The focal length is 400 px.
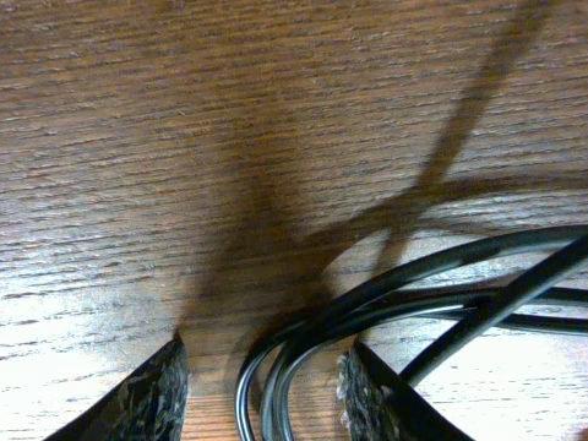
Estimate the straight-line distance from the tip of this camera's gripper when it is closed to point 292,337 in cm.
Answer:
0.9

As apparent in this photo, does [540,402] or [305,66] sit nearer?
[305,66]

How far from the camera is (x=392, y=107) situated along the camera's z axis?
0.239 feet

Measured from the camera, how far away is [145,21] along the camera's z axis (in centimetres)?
6.4

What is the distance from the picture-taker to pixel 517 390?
0.106m

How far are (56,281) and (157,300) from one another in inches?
0.87

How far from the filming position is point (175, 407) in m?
0.080

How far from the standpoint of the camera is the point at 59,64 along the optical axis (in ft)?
0.218

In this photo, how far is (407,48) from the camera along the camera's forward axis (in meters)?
0.069

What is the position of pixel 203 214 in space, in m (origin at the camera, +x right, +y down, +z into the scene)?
(-0.018, -0.001, 0.080)

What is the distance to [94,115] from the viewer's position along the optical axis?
0.231ft

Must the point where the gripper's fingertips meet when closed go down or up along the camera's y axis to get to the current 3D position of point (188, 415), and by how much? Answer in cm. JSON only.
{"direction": "down", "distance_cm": 1.8}

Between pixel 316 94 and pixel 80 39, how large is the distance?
0.136ft

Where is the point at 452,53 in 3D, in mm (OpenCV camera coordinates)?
(27, -29, 70)

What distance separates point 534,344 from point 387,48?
0.261 ft

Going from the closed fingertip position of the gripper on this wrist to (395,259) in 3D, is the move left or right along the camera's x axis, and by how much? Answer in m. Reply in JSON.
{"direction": "right", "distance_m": 0.027}

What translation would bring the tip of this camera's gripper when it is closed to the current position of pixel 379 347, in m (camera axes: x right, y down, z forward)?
(0.026, -0.004, 0.001)

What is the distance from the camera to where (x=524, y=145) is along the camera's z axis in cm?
7.7

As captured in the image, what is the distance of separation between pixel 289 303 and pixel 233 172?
33 millimetres

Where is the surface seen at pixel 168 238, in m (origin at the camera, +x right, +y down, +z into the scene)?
(-0.026, 0.004, 0.082)

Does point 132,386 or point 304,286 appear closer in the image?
point 132,386

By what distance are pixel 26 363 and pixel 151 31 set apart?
8.4 centimetres

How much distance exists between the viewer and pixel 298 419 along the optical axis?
10.6cm

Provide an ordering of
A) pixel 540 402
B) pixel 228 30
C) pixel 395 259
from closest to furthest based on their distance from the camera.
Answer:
pixel 228 30
pixel 395 259
pixel 540 402

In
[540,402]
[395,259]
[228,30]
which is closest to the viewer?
[228,30]

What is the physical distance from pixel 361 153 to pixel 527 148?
32 mm

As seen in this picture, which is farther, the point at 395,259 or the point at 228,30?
the point at 395,259
